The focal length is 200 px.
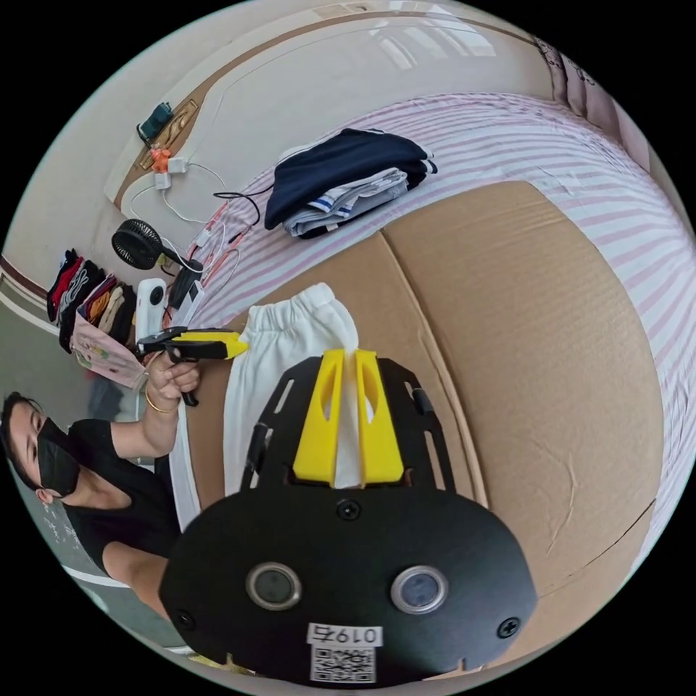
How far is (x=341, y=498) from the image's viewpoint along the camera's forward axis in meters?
0.048

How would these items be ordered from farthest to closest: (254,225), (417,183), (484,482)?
1. (254,225)
2. (417,183)
3. (484,482)

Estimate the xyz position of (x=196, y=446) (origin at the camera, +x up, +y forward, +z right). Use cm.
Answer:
(-25.9, 44.2, -42.5)

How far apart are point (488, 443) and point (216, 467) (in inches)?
21.81

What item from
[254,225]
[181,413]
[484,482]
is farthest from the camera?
[254,225]

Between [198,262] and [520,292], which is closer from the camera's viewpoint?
[520,292]

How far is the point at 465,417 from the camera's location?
207 mm

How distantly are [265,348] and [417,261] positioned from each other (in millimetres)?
295

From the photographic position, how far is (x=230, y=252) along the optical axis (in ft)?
2.012

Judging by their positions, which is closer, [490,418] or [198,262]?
[490,418]

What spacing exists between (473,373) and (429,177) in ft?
1.430

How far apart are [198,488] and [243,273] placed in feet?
2.127

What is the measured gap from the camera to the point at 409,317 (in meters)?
0.273

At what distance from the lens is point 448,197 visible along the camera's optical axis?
0.287 meters

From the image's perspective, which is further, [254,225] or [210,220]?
[210,220]

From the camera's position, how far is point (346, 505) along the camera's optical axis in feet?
0.154

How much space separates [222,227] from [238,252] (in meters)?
0.313

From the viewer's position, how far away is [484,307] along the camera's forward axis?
0.751 ft

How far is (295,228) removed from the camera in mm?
376

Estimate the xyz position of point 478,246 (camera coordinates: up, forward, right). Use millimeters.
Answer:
(165, 251, 199)

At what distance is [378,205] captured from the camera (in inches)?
14.53

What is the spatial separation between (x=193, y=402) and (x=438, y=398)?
21.77 inches

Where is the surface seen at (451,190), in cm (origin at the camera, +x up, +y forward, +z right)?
(33.9, 31.2, 21.4)
